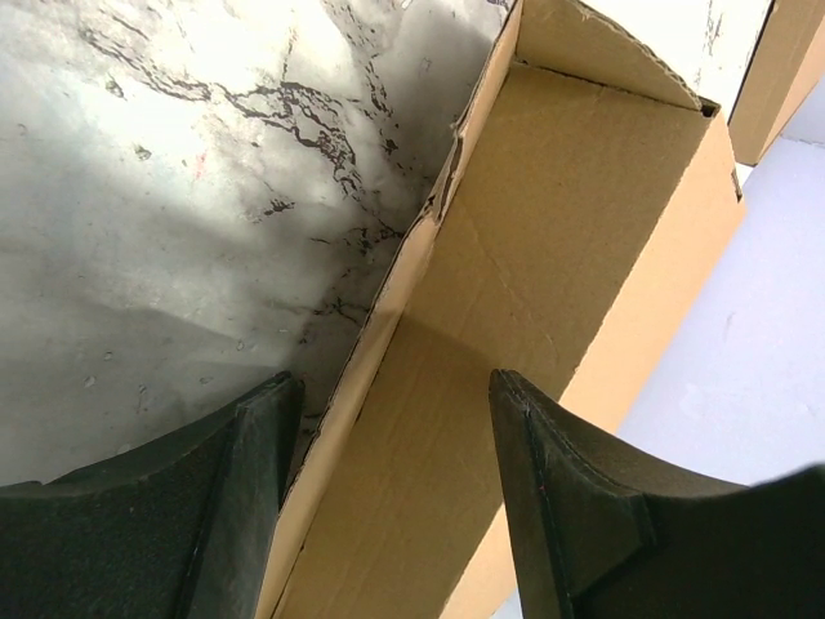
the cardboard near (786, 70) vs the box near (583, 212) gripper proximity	box
